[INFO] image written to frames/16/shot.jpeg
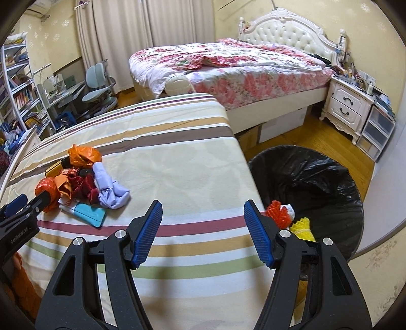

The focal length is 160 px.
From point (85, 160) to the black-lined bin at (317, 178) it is 43 cm.
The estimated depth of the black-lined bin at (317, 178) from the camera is 27 cm.
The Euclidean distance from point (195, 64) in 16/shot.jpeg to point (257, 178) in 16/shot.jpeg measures 56 cm.
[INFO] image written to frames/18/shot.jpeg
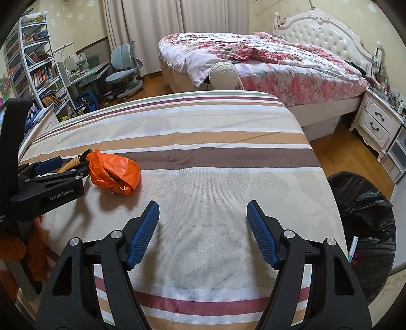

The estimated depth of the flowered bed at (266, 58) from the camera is 51 cm.
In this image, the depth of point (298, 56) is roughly 58 cm.
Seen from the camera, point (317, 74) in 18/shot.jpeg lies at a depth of 55 cm.
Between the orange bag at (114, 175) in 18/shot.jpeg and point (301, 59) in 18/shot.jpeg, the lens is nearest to the orange bag at (114, 175) in 18/shot.jpeg.
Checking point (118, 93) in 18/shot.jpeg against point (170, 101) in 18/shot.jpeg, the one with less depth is point (170, 101) in 18/shot.jpeg.
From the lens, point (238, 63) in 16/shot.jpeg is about 65 cm away.
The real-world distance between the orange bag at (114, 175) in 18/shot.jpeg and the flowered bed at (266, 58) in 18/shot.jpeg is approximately 69 cm.
